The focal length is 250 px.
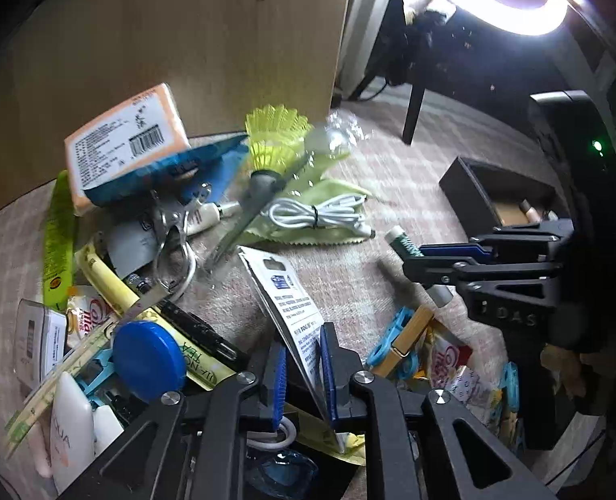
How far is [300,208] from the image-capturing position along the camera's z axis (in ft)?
0.582

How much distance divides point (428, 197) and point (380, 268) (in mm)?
116

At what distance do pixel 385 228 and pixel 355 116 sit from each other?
0.184m

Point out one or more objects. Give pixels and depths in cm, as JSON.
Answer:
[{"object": "card", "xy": [287, 301], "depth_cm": 11.3}]

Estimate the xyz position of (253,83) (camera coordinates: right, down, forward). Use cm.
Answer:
(-5.3, -16.4, 19.8)

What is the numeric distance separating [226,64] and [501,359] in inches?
14.73

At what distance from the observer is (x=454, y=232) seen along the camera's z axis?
0.730ft

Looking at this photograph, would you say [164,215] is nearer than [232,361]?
No

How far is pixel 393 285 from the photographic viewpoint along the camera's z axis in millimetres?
180

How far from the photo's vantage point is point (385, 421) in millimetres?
53

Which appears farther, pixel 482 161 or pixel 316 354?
pixel 482 161

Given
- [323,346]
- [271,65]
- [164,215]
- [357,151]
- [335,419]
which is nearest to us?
[335,419]

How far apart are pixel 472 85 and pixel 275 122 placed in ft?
1.632

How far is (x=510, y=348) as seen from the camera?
16.4cm

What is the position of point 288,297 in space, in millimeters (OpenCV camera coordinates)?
(-9, 23, 117)

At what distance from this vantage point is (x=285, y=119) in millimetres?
183

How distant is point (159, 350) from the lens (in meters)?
0.100

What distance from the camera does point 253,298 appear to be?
0.516 ft
